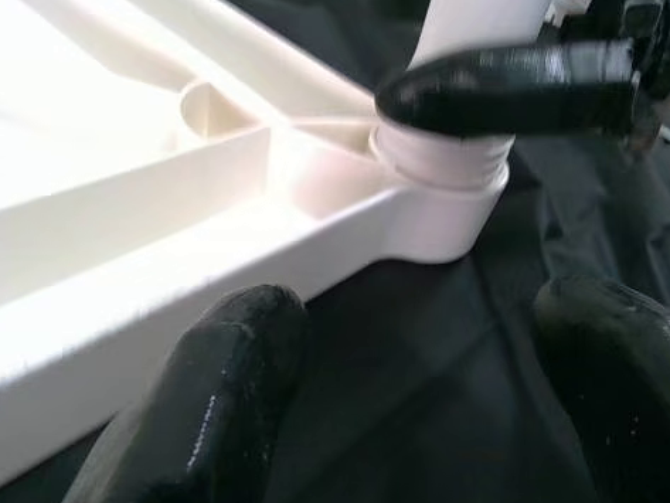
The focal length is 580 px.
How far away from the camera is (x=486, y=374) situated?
215 millimetres

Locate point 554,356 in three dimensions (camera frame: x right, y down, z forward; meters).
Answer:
(0.035, 0.017, 0.088)

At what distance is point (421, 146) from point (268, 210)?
68 millimetres

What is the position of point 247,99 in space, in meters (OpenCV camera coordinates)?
(-0.035, -0.060, 0.232)

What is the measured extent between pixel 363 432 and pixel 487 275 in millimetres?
106

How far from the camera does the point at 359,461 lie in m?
0.175

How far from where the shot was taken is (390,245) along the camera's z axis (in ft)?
0.783

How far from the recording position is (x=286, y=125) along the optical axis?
22.5cm

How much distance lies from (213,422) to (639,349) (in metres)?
0.051

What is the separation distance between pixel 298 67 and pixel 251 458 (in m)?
0.210

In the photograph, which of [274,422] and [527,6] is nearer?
[274,422]

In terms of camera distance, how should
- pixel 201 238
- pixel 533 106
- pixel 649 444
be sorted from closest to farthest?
pixel 649 444, pixel 533 106, pixel 201 238

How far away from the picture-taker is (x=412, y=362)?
0.694 feet

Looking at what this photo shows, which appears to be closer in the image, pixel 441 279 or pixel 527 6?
pixel 527 6

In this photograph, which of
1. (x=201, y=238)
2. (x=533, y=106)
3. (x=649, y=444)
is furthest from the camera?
(x=201, y=238)

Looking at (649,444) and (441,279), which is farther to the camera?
(441,279)

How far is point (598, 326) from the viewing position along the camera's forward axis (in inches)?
2.94

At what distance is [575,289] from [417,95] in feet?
0.314

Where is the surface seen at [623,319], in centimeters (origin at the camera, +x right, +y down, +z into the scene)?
(3.7, 0.9, 7.1)

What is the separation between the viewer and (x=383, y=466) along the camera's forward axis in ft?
0.576

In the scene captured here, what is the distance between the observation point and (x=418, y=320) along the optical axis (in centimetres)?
22.9

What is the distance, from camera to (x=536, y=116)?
15.4 centimetres

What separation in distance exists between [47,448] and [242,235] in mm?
102
